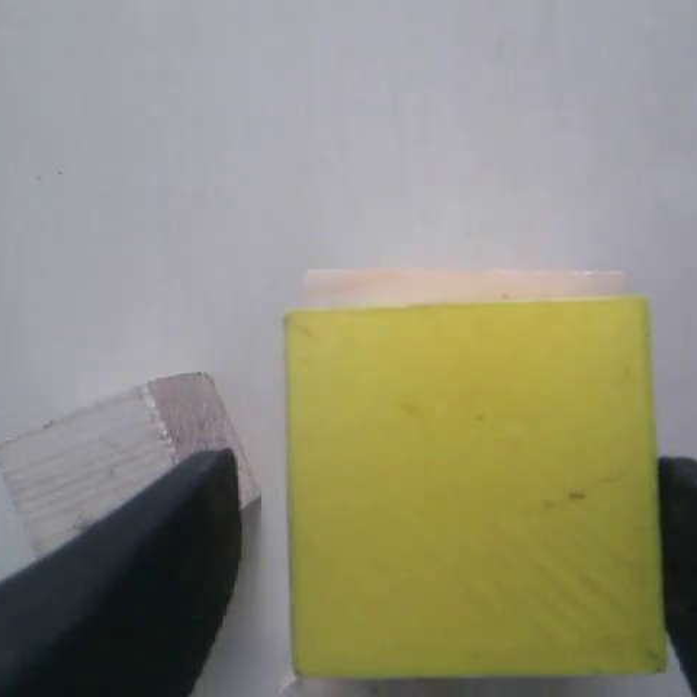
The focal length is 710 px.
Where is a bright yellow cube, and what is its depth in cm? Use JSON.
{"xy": [474, 488], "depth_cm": 11.2}
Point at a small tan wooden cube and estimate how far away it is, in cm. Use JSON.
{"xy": [105, 458], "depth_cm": 20.7}
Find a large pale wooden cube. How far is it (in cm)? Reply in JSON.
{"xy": [462, 283], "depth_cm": 17.7}
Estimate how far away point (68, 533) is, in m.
0.207
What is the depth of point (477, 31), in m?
0.255
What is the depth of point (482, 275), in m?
0.178
